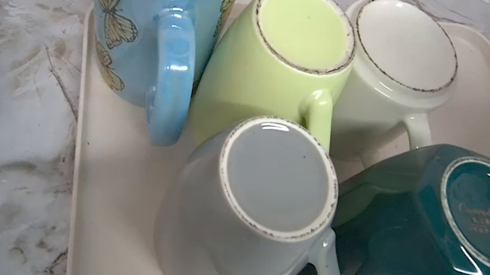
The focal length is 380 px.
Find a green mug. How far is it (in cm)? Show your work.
Location: (279, 68)
Edge pixels: (213, 54), (341, 91)
Span in pixels = √((341 − 213)² + (91 − 54)²) = 133 px
True span ≈ 6.9 cm
Depth = focal length × true span ÷ span in pixels = 380 × 6.9 ÷ 133 = 19.7 cm
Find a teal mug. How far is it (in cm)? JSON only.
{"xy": [440, 246], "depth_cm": 15.3}
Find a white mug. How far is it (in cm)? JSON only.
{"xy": [402, 77], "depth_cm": 22.4}
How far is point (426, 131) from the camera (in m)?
0.228
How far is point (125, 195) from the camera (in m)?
0.240
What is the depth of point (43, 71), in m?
0.268
